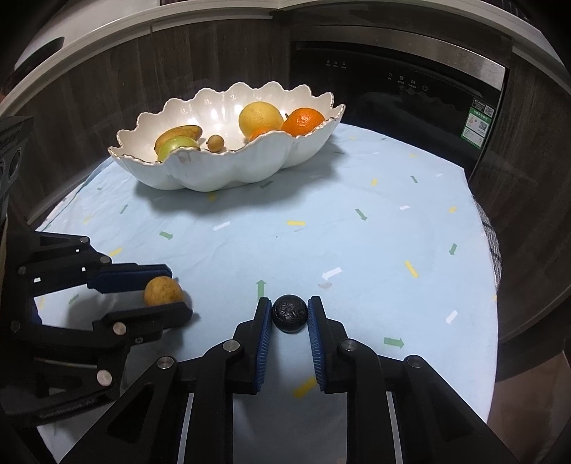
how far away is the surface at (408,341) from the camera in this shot About 111 mm
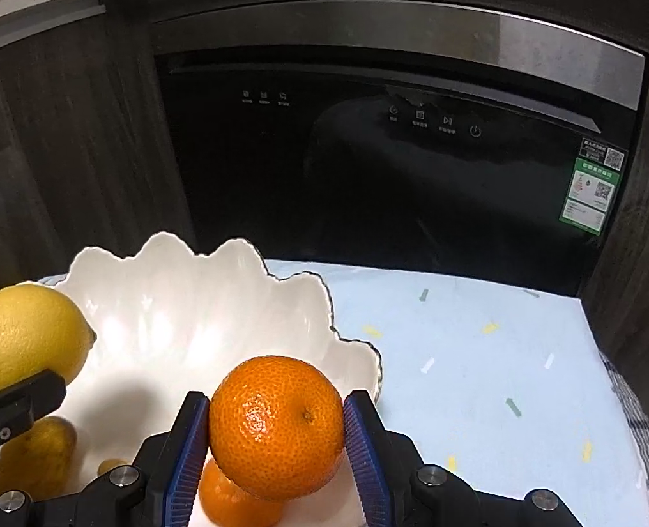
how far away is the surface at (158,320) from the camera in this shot About 257 mm
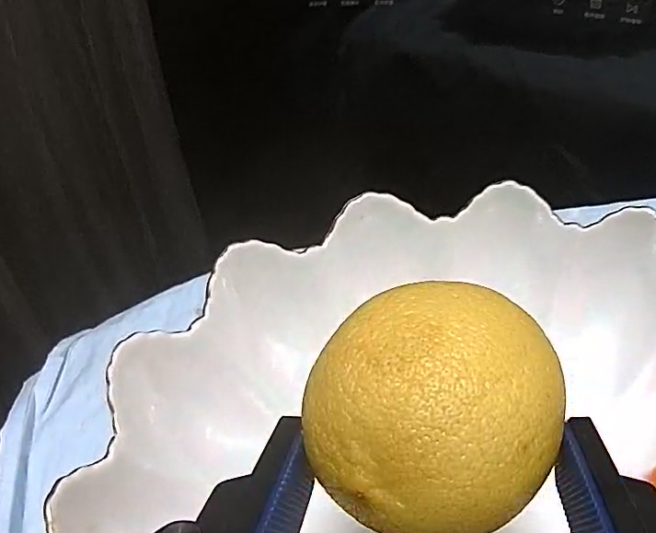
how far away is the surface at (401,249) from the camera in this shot About 239 mm
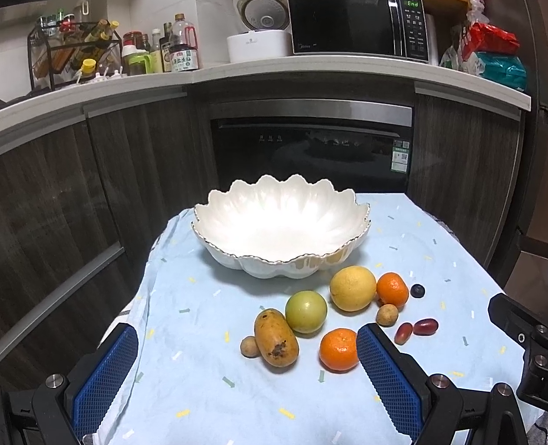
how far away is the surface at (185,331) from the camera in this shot About 279 mm
